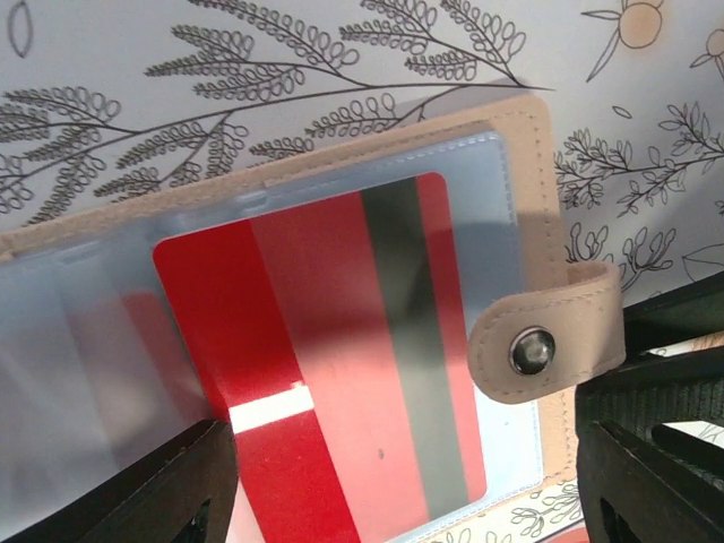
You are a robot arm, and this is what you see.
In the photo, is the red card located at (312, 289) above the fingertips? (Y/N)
Y
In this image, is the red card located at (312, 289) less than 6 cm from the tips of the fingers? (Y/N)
Y
